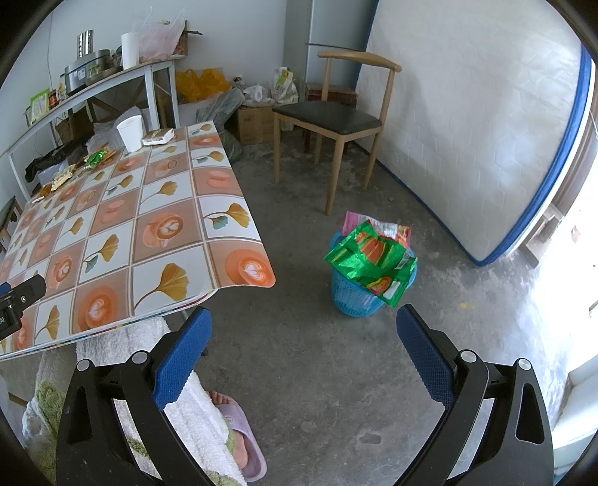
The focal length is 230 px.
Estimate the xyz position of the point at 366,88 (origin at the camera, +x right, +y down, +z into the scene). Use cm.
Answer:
(43.9, -113.4, 133.6)

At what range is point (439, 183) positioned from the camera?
1026 millimetres

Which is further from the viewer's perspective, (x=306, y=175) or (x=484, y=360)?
(x=306, y=175)

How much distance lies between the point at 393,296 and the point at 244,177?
3.377ft

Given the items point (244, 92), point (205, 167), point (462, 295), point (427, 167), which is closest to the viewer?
point (205, 167)

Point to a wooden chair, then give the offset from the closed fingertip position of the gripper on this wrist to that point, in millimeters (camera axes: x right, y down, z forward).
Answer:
(332,116), offset (108, -574, 711)

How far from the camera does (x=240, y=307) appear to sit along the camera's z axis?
70.9 cm

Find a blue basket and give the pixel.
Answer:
[355,295]

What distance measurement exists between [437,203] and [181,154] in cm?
117.4

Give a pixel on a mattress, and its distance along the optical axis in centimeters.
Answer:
(467, 123), 76.4 centimeters

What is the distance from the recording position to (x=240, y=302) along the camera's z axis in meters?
0.722

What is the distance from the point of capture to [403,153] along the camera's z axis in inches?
47.47

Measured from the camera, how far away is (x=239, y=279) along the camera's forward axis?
0.227 meters

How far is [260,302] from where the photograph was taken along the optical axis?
2.394 feet

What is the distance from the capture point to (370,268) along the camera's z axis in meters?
0.572

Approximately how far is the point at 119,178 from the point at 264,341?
23.14 inches

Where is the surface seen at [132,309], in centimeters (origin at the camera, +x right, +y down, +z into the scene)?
(-17.6, 6.5, 17.8)

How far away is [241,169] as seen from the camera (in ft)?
4.126

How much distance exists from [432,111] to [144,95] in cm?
204.5

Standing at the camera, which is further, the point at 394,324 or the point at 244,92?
the point at 244,92
